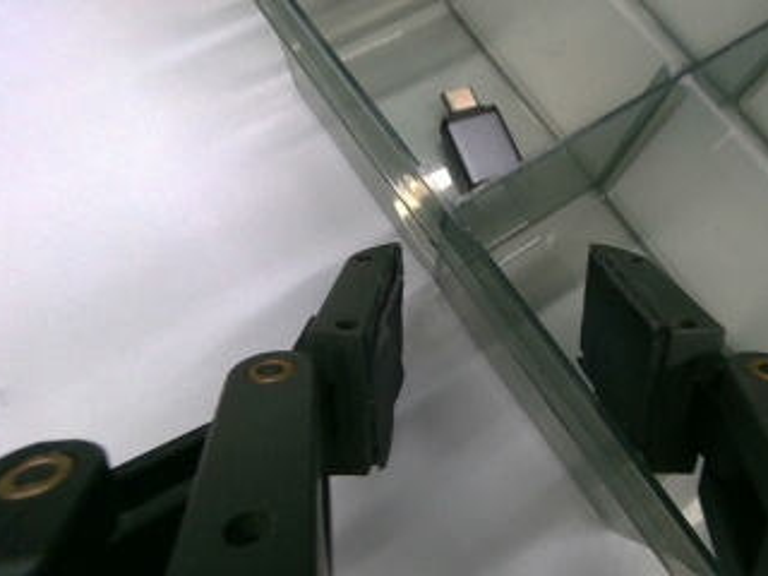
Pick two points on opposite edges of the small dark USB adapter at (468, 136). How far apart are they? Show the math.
True span ≈ 1.5 cm
Edge pixels: (445, 148), (503, 119)
Apparent span = √((503 - 445)² + (148 - 119)²) = 65 px
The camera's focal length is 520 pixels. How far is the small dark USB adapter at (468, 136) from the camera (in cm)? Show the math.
Distance from the camera = focal length × true span / apparent span = 520 × 1.5 / 65 = 12.0 cm
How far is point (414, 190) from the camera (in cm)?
7.8
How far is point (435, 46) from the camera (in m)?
0.134
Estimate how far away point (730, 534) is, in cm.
5.4
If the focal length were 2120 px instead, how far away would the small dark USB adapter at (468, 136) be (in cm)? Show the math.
Distance from the camera = focal length × true span / apparent span = 2120 × 1.5 / 65 = 48.9 cm
